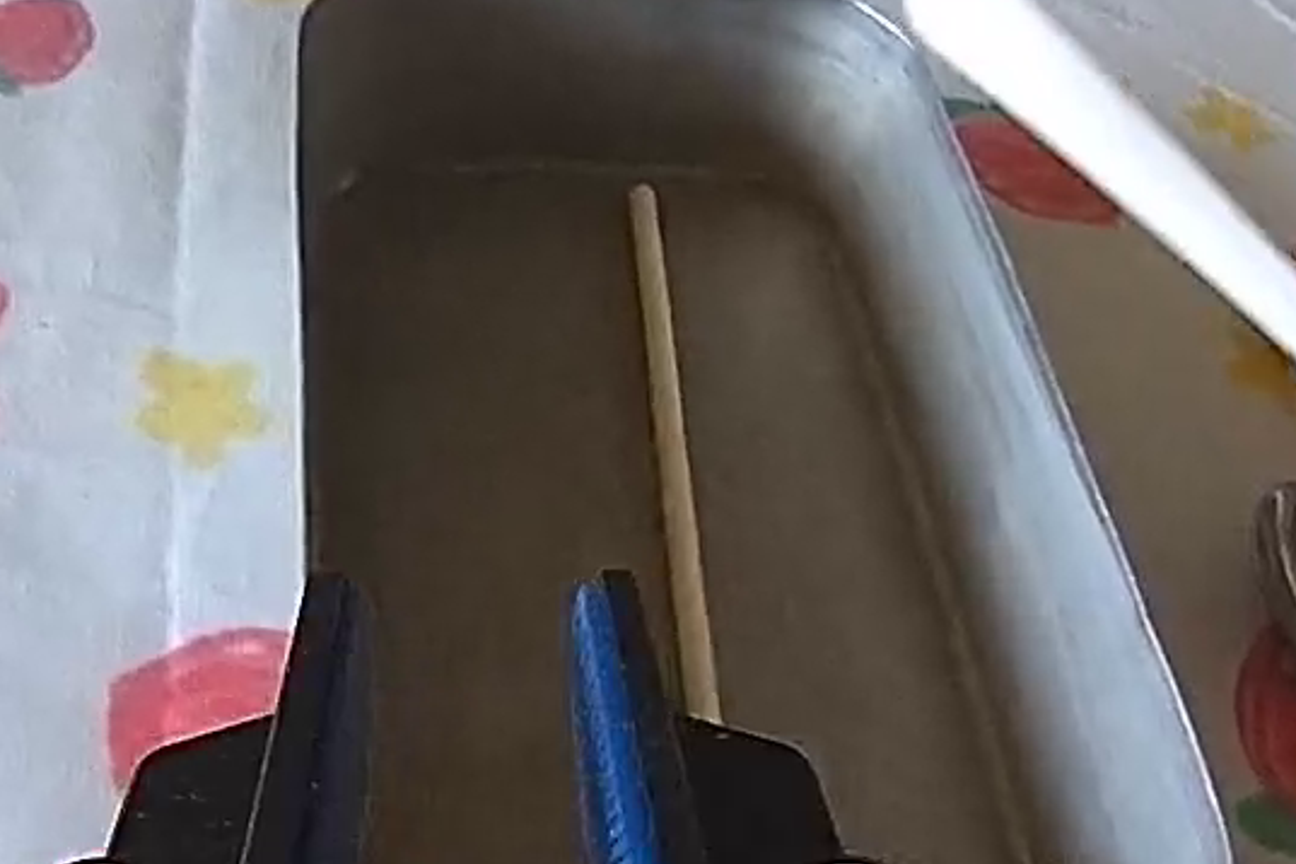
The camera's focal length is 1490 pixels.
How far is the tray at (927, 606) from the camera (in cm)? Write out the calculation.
True size ≈ 13.2 cm
Edge pixels: (313, 554), (1094, 481)
Apparent size = √((1094 − 313)² + (554 − 481)²) = 784 px
Distance from the camera = focal length × true size ÷ apparent size = 1490 × 13.2 ÷ 784 = 25.1 cm
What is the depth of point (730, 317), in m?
0.301
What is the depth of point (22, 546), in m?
0.249
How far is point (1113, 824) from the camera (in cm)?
20.0
